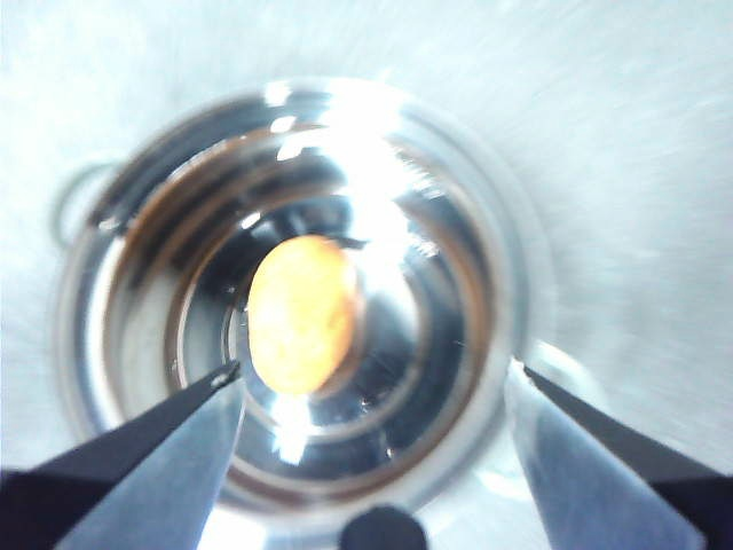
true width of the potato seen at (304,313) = 6 centimetres
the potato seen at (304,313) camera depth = 27 centimetres
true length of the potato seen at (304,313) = 9 centimetres
